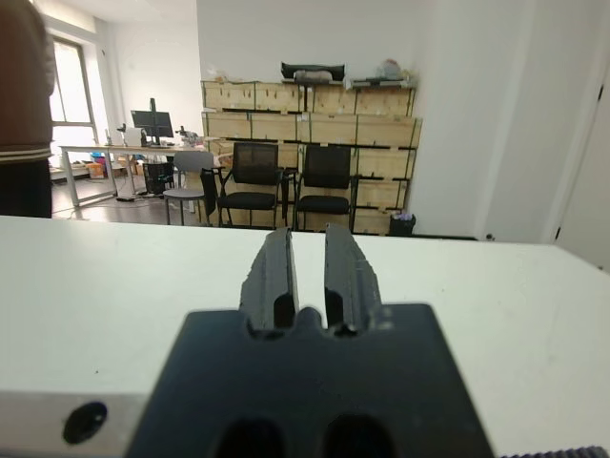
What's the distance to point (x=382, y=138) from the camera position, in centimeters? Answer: 267
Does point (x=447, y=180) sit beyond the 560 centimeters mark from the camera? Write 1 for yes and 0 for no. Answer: 0
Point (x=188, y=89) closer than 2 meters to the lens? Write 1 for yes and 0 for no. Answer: 0
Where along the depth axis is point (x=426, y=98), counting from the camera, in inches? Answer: 95
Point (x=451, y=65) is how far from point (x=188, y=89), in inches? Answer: 131
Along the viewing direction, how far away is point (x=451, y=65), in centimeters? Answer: 224
